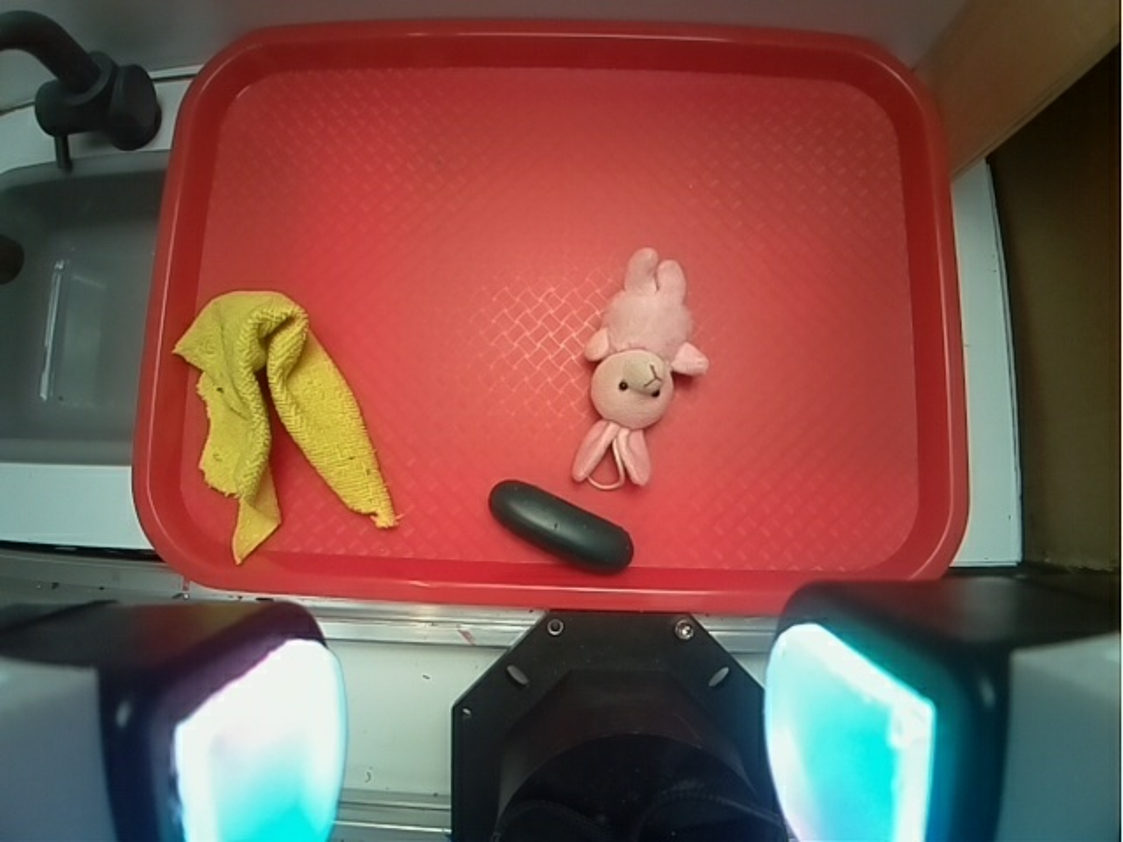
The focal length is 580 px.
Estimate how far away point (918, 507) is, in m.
0.29
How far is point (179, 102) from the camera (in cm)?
31.2
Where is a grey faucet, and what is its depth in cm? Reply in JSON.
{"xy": [79, 79], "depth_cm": 29.1}
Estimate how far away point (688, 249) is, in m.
0.30
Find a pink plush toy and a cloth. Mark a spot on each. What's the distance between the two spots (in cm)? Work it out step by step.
Pink plush toy: pixel (637, 360), depth ≈ 27.5 cm
Cloth: pixel (325, 418), depth ≈ 28.2 cm
Offset in the image plane ≈ 15.4 cm
Depth offset = 28.2 − 27.5 = 0.7 cm
Straight-line distance = √(offset in the image plane² + depth offset²) = √(15.4² + 0.7²) = 15.4 cm
